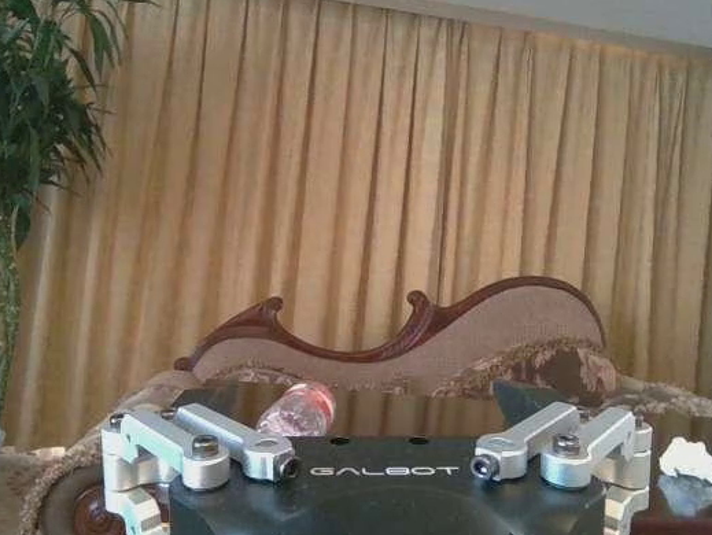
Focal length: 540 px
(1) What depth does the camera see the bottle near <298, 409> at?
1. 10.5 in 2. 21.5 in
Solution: 2
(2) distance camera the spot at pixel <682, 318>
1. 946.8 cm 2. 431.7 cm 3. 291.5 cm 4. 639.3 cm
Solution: 3
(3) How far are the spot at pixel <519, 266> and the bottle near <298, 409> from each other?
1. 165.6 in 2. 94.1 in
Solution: 2
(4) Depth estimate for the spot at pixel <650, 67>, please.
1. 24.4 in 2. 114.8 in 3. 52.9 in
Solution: 2
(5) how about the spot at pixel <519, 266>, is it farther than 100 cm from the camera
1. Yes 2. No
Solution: 1
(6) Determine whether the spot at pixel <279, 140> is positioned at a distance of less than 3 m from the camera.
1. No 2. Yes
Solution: 2
